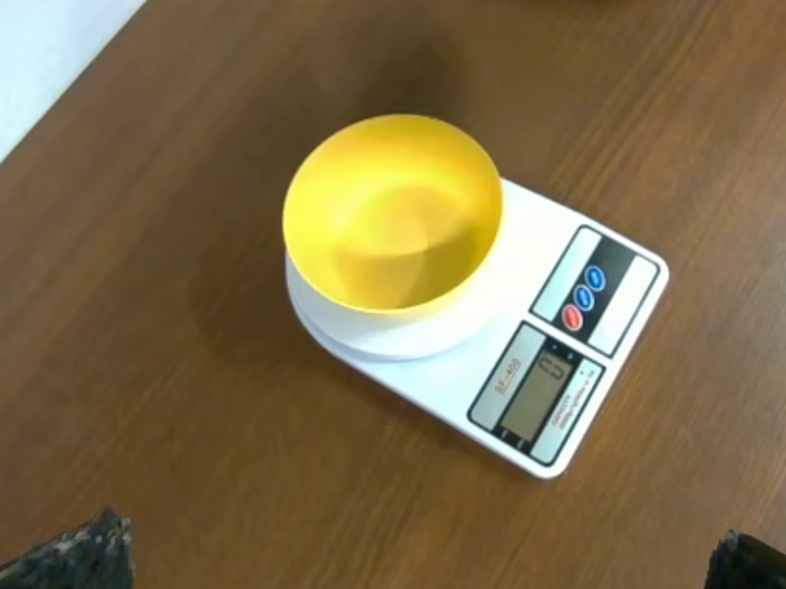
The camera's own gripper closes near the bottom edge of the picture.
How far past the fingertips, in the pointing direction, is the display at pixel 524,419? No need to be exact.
Around 23 cm
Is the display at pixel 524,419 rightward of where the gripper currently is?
Yes
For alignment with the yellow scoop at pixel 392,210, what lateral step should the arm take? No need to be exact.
Left by 2 cm
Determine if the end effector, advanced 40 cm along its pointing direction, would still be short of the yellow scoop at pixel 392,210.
No
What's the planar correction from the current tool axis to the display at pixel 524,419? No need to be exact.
Right by 5 cm; down by 12 cm
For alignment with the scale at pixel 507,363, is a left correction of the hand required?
No
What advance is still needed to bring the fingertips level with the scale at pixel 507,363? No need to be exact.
Around 25 cm
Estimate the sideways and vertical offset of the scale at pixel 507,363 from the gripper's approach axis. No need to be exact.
Right by 5 cm; down by 10 cm
